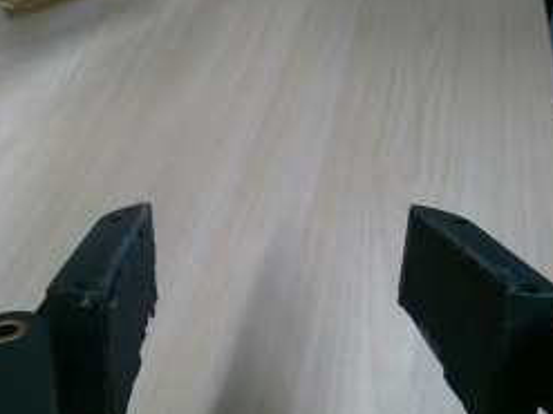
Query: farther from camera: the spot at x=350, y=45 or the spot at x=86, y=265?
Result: the spot at x=350, y=45
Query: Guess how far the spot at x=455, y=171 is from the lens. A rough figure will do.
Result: approximately 0.21 m
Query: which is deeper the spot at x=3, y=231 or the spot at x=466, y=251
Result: the spot at x=3, y=231
